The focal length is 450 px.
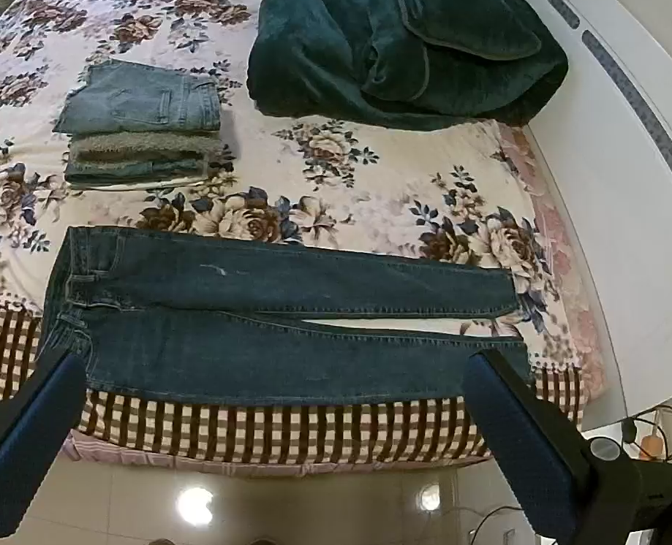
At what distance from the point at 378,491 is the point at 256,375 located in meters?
0.89

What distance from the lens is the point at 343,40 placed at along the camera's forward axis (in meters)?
1.08

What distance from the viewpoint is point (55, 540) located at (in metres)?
1.03

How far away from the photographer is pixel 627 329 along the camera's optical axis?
3.054 ft

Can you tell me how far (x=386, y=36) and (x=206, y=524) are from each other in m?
1.52

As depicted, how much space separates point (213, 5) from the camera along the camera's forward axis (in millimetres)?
1395

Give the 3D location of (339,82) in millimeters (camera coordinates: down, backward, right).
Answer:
(-490, -1096, 18)

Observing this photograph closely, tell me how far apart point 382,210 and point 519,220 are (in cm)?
35.4

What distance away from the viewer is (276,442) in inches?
29.66

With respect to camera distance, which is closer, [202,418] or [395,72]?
[202,418]

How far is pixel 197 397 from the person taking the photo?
730mm

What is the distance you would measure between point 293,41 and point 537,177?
77.6 cm

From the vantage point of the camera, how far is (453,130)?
118.1 cm

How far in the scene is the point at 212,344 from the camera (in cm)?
77.7

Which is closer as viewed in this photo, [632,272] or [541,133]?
[632,272]

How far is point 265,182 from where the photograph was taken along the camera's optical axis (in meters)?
0.98

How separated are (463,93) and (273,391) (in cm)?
91.2

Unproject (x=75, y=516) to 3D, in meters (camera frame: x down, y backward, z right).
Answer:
(0.806, -1.098, -0.776)

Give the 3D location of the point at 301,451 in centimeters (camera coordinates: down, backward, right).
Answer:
(31.9, -75.8, -5.3)

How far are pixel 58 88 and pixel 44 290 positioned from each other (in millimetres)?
708
